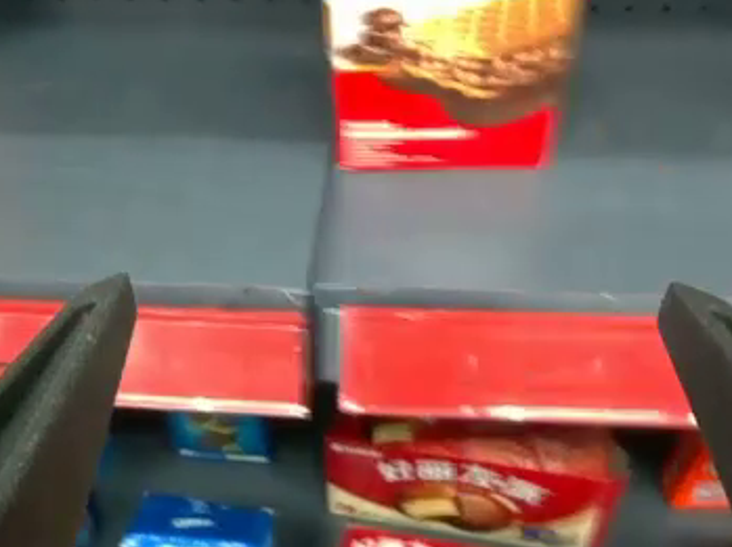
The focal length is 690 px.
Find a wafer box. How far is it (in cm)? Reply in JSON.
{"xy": [451, 15], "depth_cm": 29.2}
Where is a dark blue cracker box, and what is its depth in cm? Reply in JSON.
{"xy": [196, 543], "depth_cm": 46.6}
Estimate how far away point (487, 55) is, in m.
0.303
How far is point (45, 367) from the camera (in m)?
0.099
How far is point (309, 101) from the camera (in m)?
0.377
